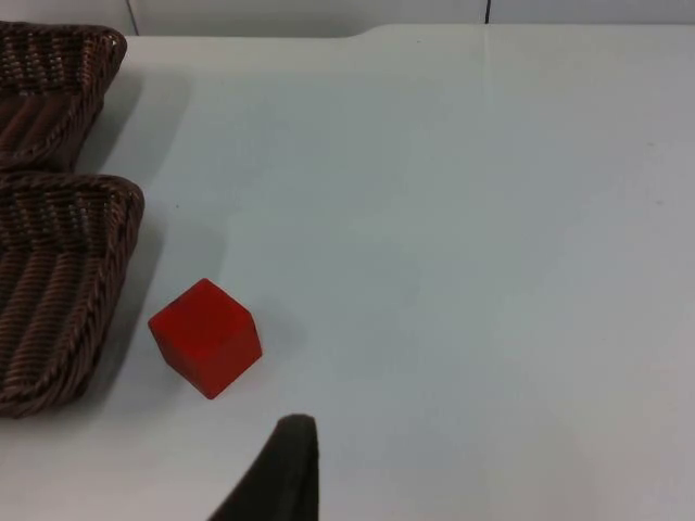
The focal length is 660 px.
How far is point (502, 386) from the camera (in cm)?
43.5
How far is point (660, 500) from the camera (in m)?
0.38
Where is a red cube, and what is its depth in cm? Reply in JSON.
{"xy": [206, 337], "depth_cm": 41.2}
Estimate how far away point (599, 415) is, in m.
0.42
